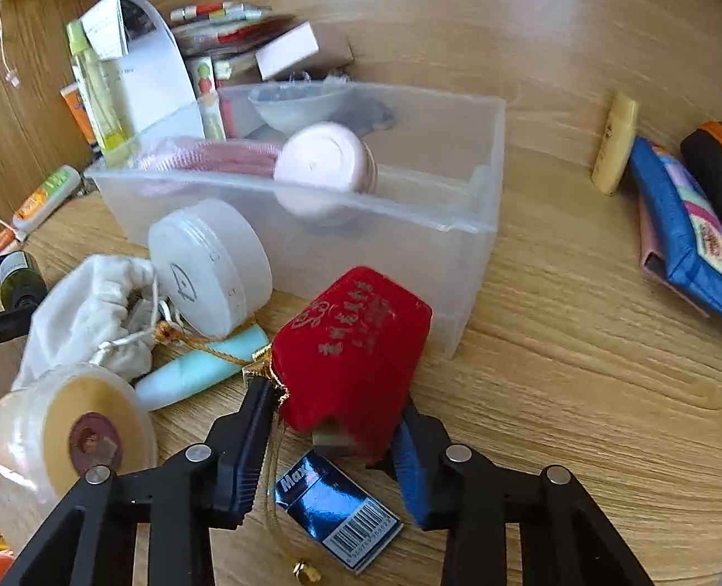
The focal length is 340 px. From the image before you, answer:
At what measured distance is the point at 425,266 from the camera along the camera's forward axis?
12.7 cm

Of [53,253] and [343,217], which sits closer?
[343,217]

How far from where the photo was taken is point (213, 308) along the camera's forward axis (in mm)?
139

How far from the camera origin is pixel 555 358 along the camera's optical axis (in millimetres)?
157

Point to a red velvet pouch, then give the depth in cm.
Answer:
(350, 358), 9.2 cm

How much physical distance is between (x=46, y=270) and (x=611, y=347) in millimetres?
444

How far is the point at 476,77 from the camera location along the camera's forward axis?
11.14 inches

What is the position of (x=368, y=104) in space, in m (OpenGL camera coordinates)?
(0.009, 0.146, -0.237)

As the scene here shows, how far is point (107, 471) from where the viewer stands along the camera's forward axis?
0.06m

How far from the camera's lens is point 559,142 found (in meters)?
0.29

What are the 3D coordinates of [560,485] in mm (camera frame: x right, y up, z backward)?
(50, -45, -63)

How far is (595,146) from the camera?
0.27 m

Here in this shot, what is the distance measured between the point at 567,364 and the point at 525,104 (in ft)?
0.88

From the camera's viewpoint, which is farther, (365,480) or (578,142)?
(578,142)

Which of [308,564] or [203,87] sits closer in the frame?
[308,564]

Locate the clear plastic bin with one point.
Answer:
(442, 247)

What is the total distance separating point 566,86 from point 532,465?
0.33m

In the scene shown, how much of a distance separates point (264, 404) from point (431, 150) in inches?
8.99

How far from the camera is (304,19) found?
29.1cm
